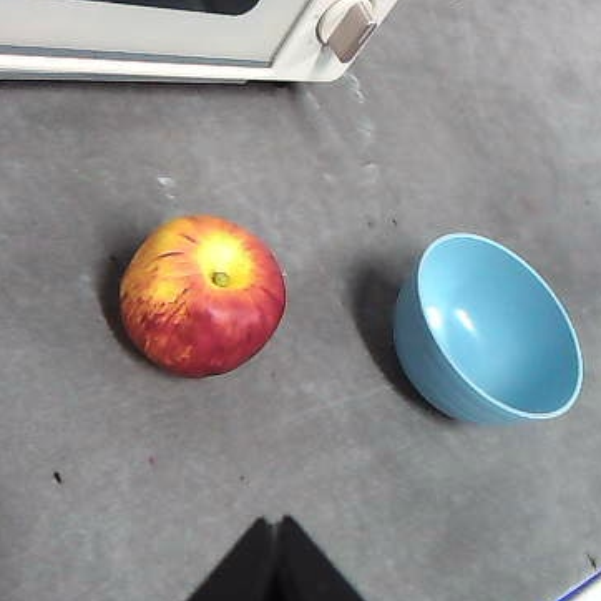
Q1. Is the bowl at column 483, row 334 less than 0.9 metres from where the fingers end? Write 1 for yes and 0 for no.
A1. 1

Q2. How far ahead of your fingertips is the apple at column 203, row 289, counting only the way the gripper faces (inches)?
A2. 8.3 inches

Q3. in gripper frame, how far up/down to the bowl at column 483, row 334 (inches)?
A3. down 3.4 inches

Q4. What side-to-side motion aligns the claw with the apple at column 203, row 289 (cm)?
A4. left 3.3 centimetres

